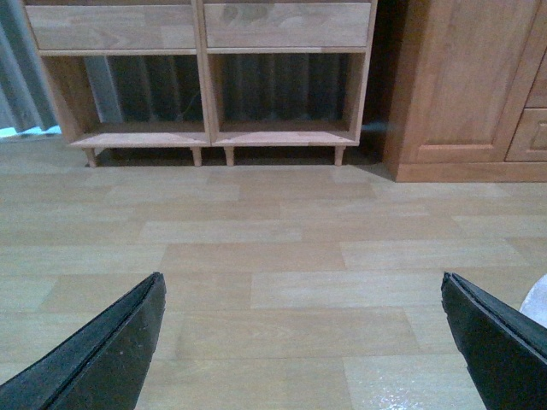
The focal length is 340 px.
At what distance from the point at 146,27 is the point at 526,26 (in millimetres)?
1229

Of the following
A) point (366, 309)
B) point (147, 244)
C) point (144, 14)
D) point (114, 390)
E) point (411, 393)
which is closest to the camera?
point (114, 390)

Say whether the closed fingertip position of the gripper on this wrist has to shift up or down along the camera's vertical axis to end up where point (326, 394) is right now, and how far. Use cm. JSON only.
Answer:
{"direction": "down", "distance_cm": 30.8}

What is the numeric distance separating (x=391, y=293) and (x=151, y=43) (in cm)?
113.1

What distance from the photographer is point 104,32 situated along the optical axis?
1.175 m

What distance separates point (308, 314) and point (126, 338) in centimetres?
71.2

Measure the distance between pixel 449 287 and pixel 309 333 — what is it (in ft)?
2.174

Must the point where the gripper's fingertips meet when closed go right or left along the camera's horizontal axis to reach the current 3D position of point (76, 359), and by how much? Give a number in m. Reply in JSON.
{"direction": "left", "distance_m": 0.047}

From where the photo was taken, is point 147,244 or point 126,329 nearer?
point 126,329

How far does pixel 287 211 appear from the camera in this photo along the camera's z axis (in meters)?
1.092

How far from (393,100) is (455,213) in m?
0.497

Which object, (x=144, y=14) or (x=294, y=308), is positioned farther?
(x=144, y=14)

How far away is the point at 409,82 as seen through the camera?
117.6 centimetres

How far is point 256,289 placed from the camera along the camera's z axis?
818 millimetres

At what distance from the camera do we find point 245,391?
60.8 centimetres

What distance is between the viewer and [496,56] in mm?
1093

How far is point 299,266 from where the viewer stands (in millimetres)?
886

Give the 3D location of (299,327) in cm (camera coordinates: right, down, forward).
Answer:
(5.5, 25.4, 72.6)

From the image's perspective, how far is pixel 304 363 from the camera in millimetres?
654

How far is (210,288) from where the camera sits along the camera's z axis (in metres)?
0.820

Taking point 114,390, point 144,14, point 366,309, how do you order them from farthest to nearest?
point 144,14, point 366,309, point 114,390

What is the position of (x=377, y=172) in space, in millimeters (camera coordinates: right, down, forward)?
(405, -145, 1329)

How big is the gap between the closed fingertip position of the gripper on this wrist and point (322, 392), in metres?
0.597

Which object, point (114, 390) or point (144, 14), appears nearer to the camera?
point (114, 390)

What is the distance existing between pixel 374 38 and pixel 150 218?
1120 millimetres

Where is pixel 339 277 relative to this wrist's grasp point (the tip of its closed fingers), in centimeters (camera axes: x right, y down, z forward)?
(15.7, 14.8, 75.1)

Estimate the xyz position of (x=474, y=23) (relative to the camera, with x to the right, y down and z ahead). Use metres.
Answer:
(0.621, -0.574, 1.040)
